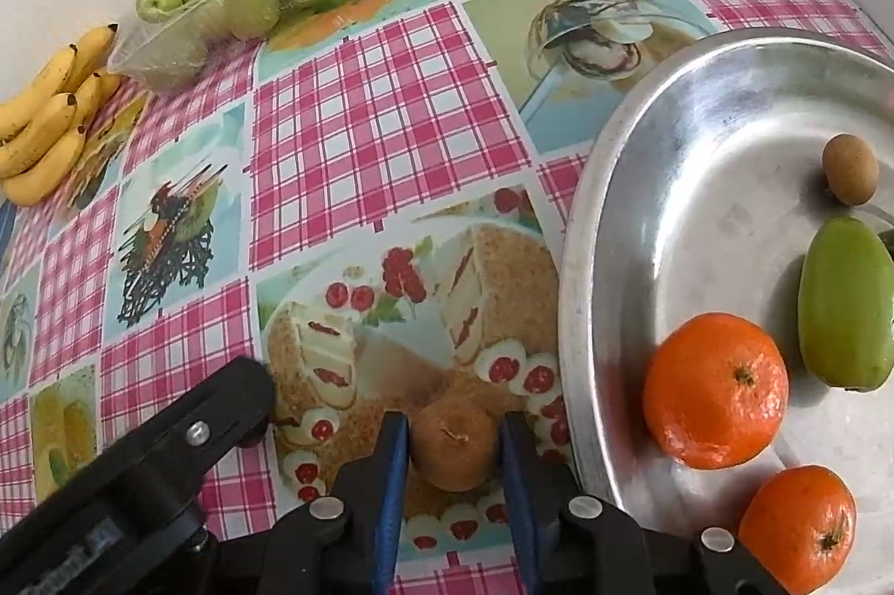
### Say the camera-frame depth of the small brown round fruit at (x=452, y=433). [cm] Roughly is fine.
12

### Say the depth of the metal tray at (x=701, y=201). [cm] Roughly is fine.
13

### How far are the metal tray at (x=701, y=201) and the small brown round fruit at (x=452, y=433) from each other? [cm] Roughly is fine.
11

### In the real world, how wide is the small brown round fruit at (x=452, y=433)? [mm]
26

